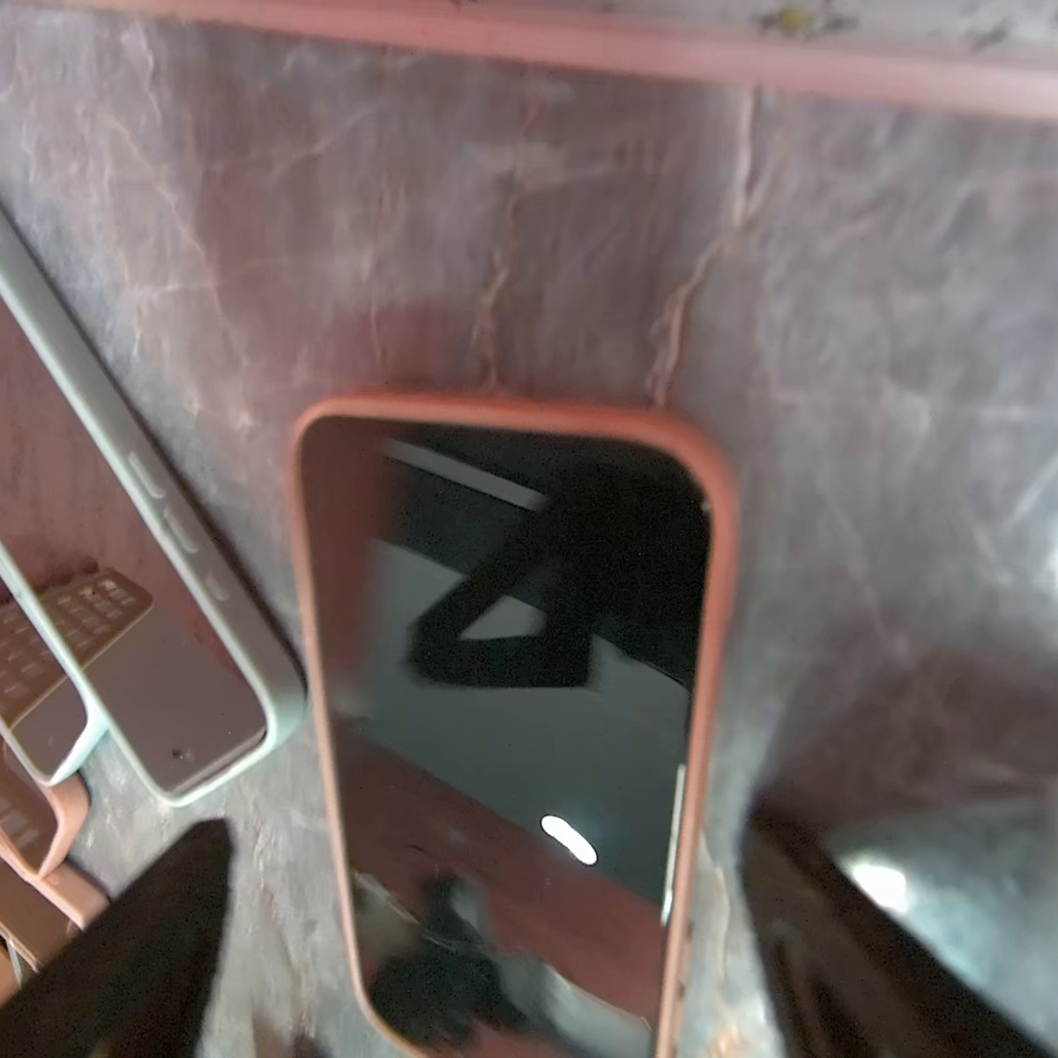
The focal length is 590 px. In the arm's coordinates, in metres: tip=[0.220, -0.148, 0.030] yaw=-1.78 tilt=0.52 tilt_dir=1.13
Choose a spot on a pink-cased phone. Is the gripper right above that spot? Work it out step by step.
Pink-cased phone: at (514, 688)
Going straight down, the gripper lands at: (526, 788)
Offset right in the image ≈ -0.003 m
Offset up in the image ≈ 0.019 m
Image right, in the arm's axes = (cos(yaw), sin(yaw)) = (cos(-1.78), sin(-1.78)) = (-0.208, -0.978)
Image up, in the arm's axes = (-sin(yaw), cos(yaw)) = (0.978, -0.208)
Move = offset right × image right + offset up × image up = -0.003 × (-0.208, -0.978) + 0.019 × (0.978, -0.208) = (0.019, -0.001) m
Goal = tip + move = (0.220, -0.148) + (0.019, -0.001) = (0.239, -0.149) m
Distance to move = √(0.019² + (-0.001)²) = 0.019 m
Lined up (within 0.02 m)? 0.019 < 0.02, so yes
